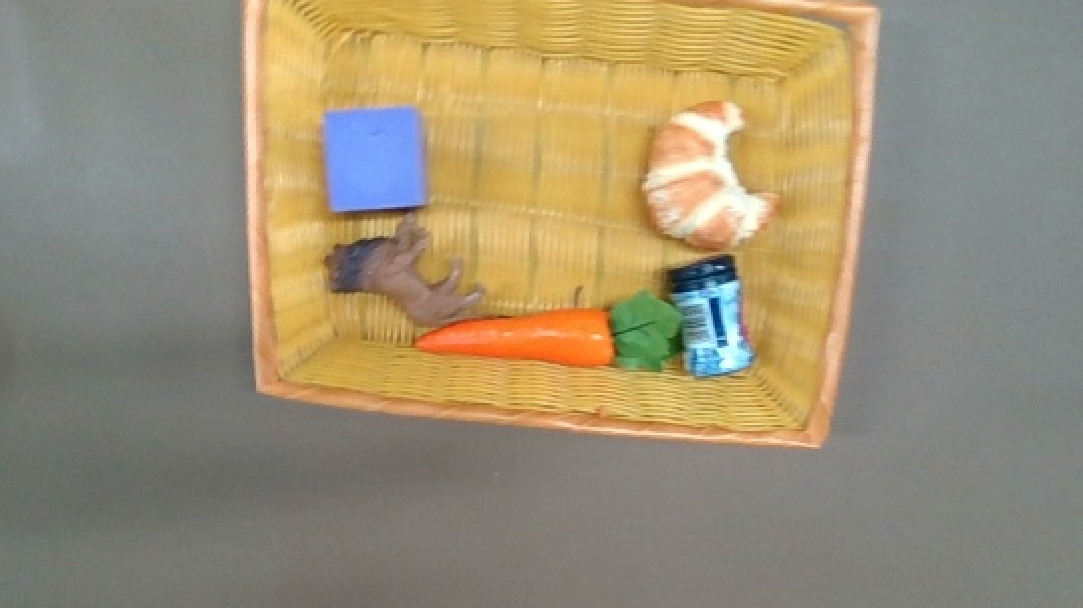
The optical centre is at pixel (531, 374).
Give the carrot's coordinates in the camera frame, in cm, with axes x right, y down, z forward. -1.0, -2.5, 54.5
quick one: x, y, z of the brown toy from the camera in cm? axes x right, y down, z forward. -9.2, -6.9, 53.5
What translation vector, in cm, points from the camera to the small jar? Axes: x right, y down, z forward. 12.1, -3.9, 51.9
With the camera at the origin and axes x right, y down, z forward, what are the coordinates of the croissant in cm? 11.5, -12.8, 50.3
